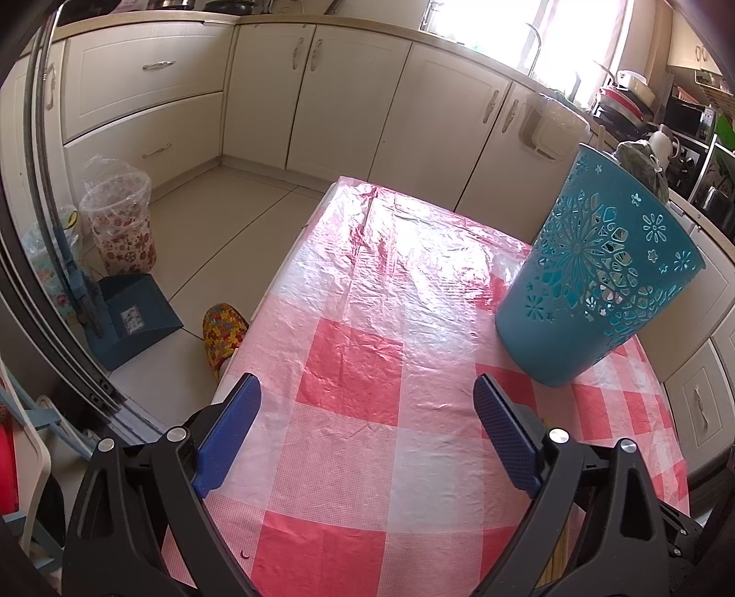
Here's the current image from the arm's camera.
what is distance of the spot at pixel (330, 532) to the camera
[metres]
0.090 metres

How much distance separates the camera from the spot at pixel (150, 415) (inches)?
16.8 inches

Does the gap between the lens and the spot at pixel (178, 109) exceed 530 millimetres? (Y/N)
Y

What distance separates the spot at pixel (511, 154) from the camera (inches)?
33.3 inches

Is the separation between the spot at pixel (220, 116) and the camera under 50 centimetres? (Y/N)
N

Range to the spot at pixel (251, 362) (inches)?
5.3 inches

